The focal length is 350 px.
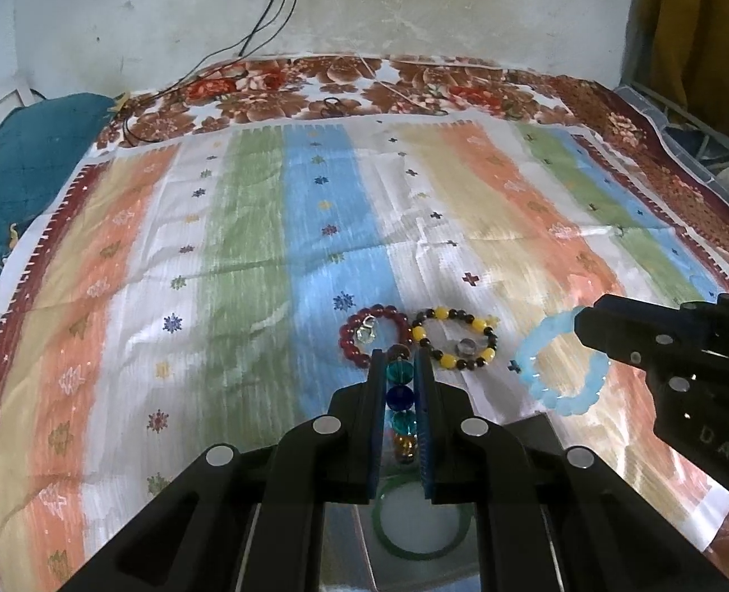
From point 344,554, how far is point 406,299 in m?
0.25

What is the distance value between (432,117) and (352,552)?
783 millimetres

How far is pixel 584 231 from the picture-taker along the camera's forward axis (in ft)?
1.49

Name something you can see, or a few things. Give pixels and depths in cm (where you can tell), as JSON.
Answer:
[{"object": "pale blue translucent bead bracelet", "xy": [562, 373]}, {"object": "striped woven cloth", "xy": [259, 222], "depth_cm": 43.6}, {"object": "green ring-shaped bangle", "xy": [421, 527]}, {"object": "yellow-and-black bead bracelet", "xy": [458, 340]}, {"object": "grey tray", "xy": [393, 578]}, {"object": "dark red round-bead bracelet", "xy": [374, 337]}]

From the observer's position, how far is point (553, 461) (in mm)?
62

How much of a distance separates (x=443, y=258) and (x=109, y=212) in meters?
0.53

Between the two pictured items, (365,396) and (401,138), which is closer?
(365,396)

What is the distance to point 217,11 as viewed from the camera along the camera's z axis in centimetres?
61.1

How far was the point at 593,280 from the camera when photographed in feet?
1.26

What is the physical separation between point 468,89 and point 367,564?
0.97 metres

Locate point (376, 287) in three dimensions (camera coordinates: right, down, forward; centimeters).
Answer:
(1.3, -0.9, 37.0)

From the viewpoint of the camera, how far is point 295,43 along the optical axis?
28.98 inches

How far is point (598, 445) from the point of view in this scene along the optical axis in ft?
0.79

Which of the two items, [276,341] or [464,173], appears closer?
[276,341]

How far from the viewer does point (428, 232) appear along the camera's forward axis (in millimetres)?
423

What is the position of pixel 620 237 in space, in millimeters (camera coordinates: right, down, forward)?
(424, -93, 453)

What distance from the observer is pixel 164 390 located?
0.899 ft

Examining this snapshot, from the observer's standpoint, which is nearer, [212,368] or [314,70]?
[212,368]
